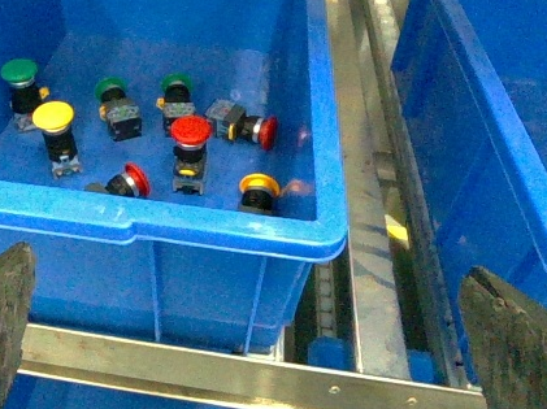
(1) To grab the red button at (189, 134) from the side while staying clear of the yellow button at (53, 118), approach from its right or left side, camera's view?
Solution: right
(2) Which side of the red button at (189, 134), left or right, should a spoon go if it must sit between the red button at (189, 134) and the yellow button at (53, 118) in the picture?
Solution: left
